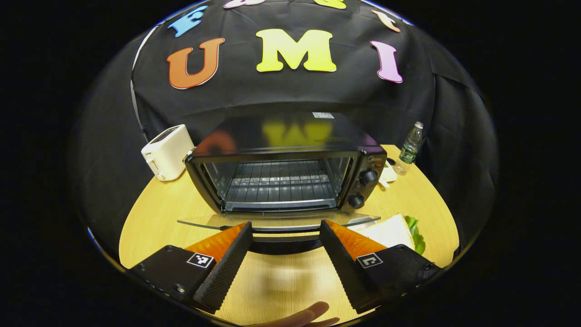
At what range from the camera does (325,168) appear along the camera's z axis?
36.4 centimetres

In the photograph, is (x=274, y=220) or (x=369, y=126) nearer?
(x=274, y=220)

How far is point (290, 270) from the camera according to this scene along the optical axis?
7.88 inches

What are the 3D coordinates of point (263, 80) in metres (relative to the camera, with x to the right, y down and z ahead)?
(-0.096, -0.385, 0.471)

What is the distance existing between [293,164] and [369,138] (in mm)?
223

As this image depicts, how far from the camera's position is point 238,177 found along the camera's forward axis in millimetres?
340

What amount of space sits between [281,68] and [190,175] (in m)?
0.531

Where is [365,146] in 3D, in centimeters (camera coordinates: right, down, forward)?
(11.5, -3.4, 19.5)

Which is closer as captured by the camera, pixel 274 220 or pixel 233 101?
pixel 274 220

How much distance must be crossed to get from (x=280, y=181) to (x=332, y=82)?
1.620 feet

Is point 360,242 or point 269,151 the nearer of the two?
point 360,242

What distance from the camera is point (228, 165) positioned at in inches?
12.06

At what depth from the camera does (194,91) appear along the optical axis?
0.450m

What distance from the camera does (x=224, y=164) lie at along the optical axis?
28.4 centimetres

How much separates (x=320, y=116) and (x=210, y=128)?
1.641 feet

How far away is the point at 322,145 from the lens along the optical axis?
19.8 centimetres

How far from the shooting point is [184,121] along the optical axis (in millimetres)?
522

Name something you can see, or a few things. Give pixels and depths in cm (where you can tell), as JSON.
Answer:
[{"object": "tabletop", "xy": [154, 213]}, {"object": "electric oven", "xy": [290, 158], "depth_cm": 19.2}, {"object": "wire rack", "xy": [278, 181]}, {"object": "door handle", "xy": [283, 243]}]
